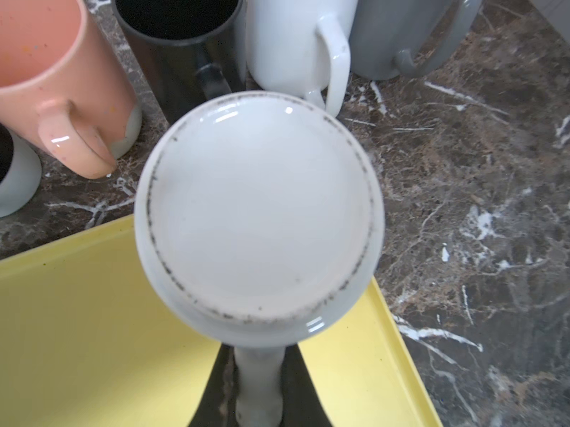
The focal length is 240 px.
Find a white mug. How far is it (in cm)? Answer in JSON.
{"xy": [258, 206], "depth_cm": 7.5}
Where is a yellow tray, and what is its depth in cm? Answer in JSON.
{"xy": [28, 333], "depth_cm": 17.8}
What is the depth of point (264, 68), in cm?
21.1
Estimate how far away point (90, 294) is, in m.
0.186
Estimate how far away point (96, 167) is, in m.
0.151
